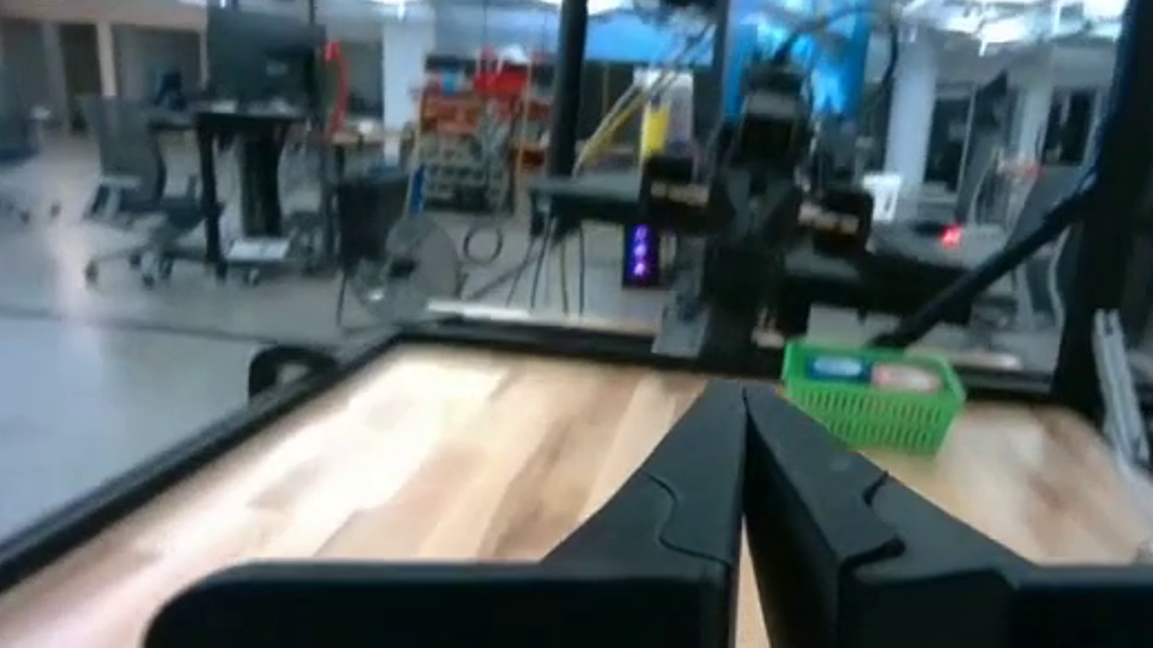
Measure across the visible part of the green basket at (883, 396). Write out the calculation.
Physical size ≈ 13.5 cm
Edges: (787, 390), (962, 407)
Apparent size = √((962 - 787)² + (407 - 390)²) = 176 px
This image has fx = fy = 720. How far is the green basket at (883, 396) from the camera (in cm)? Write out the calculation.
Distance from the camera = focal length × physical size / apparent size = 720 × 13.5 / 176 = 55.2 cm
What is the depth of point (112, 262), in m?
3.582
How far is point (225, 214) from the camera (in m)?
3.509
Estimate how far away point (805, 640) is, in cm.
7.0
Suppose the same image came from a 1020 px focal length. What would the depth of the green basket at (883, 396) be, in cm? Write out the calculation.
Distance from the camera = focal length × physical size / apparent size = 1020 × 13.5 / 176 = 78.2 cm
